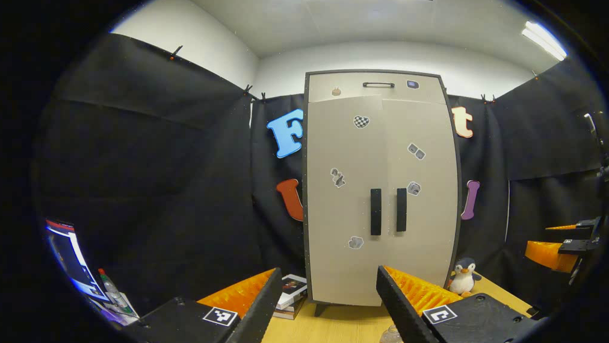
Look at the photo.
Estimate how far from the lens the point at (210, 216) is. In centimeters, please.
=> Looks like 92.3 centimeters.
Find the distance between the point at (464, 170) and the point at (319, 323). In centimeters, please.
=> roughly 124.2 centimeters
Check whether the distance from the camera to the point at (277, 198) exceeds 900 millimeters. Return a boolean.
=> true
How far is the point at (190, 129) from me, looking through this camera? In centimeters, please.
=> About 82.7 centimeters.
